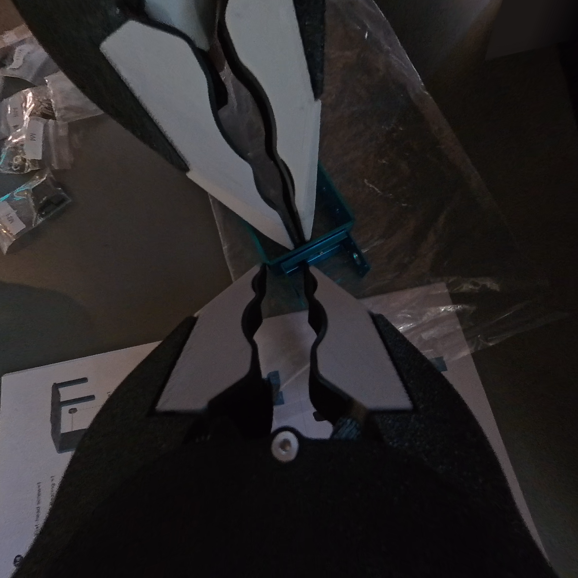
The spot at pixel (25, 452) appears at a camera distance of 0.145 meters.
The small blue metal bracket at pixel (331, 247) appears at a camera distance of 0.147 meters.
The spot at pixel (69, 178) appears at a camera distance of 0.187 meters.
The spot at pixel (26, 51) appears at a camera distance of 0.209 meters.
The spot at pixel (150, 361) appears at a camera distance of 0.075 meters.
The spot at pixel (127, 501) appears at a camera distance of 0.043 meters.
